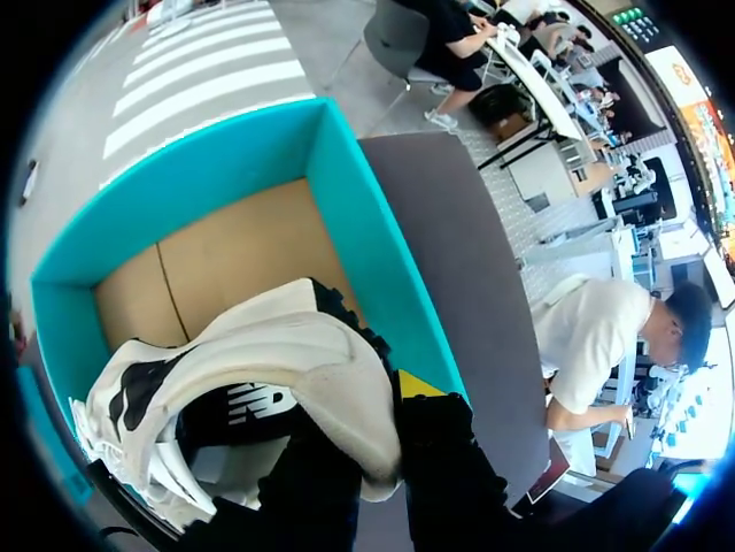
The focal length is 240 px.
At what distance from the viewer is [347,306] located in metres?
0.28

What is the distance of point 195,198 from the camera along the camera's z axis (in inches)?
7.00

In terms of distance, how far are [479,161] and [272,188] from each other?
1730 millimetres

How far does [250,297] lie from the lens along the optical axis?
0.24m

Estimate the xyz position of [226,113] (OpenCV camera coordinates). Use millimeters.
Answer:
(-872, -944, 881)

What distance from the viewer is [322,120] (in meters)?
0.17

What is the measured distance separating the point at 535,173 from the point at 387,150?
1773 millimetres

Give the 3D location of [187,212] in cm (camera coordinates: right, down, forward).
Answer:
(-21.1, -7.6, 18.9)

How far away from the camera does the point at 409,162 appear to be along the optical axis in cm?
35.0

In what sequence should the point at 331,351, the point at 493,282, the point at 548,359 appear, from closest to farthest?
the point at 331,351
the point at 493,282
the point at 548,359

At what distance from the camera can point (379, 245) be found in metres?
0.18

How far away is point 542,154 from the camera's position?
4.385 feet

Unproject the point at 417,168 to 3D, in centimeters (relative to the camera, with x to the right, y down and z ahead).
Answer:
(5.4, -18.3, 35.4)

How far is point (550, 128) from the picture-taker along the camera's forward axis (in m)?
0.86

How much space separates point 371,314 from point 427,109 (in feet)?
5.91

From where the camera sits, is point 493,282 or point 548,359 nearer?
point 493,282

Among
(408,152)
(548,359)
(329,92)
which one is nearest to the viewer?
(408,152)

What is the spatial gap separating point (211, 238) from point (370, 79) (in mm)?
1758

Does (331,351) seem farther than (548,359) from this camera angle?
No

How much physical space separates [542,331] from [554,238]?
4.457 feet

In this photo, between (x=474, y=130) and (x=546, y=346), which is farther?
(x=474, y=130)

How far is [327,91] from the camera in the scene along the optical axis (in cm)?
114.4

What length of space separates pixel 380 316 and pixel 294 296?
0.442 ft
